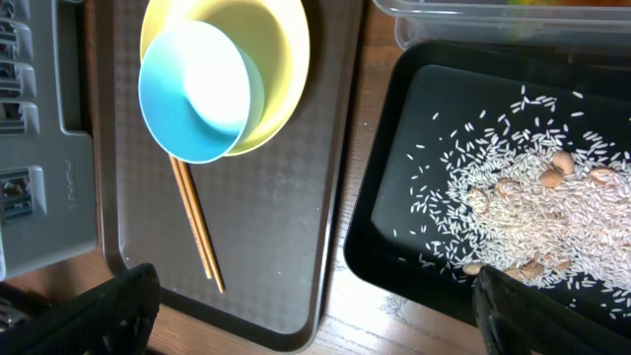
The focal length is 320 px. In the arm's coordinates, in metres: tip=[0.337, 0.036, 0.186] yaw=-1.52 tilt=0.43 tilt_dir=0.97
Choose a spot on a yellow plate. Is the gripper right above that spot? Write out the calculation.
Yellow plate: pixel (263, 24)
Where the gripper would land: (391, 181)
Gap right in the picture ≈ -0.118 m
Gap up in the picture ≈ 0.136 m
Picture right, in the arm's axes = (cos(yaw), sin(yaw)) = (cos(-1.52), sin(-1.52)) = (0.051, -0.999)
Picture up, in the arm's axes = (-sin(yaw), cos(yaw)) = (0.999, 0.051)
Move = gap right × picture right + gap up × picture up = -0.118 × (0.051, -0.999) + 0.136 × (0.999, 0.051) = (0.130, 0.125) m
Target = tip + move = (0.337, 0.036) + (0.130, 0.125) = (0.467, 0.161) m
Distance to move = √(0.130² + 0.125²) = 0.180 m
Lined up (within 0.02 m)? 0.180 ≥ 0.02, so no
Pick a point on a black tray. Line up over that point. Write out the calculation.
Black tray: pixel (441, 69)
Where the gripper would land: (391, 181)
Gap right in the picture ≈ 0.034 m
Gap up in the picture ≈ 0.090 m
Picture right, in the arm's axes = (cos(yaw), sin(yaw)) = (cos(-1.52), sin(-1.52)) = (0.051, -0.999)
Picture up, in the arm's axes = (-sin(yaw), cos(yaw)) = (0.999, 0.051)
Move = gap right × picture right + gap up × picture up = 0.034 × (0.051, -0.999) + 0.090 × (0.999, 0.051) = (0.092, -0.029) m
Target = tip + move = (0.337, 0.036) + (0.092, -0.029) = (0.429, 0.007) m
Distance to move = √(0.092² + (-0.029)²) = 0.096 m
Lined up already (within 0.02 m)? 0.096 ≥ 0.02, so no
